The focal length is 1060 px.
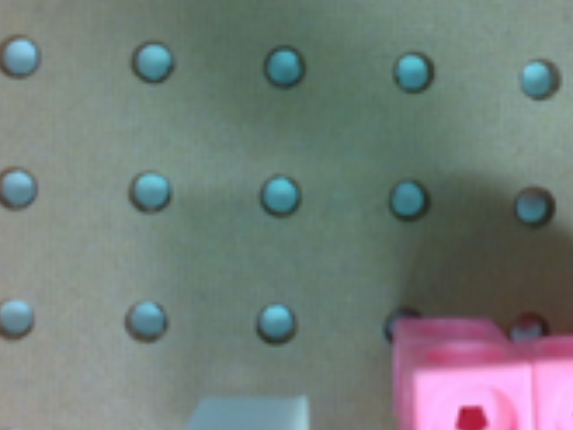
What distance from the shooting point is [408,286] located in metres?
0.20

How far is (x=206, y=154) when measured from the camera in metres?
0.20

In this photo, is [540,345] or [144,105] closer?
[540,345]

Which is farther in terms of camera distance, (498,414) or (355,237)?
(355,237)

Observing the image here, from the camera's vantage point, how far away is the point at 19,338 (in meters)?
0.20

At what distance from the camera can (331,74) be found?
19.5 cm

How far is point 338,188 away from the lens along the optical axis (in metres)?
0.20

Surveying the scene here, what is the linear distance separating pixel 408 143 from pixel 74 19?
0.213ft

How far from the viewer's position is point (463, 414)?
171mm

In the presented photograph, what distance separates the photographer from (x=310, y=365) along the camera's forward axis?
0.20 meters

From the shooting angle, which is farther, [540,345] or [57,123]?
[57,123]

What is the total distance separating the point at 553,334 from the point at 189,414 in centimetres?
7.0

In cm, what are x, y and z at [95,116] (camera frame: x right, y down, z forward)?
(-3.5, -1.8, 19.7)

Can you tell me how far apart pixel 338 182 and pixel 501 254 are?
3.4cm

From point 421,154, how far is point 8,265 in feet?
0.26

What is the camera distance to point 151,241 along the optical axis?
7.82 inches

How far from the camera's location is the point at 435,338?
0.614 ft

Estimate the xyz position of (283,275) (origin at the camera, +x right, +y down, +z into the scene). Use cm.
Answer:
(-0.1, 1.1, 19.9)

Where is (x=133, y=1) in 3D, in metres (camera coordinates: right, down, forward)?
(-0.028, -0.039, 0.195)

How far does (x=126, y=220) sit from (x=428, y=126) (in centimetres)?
5.8
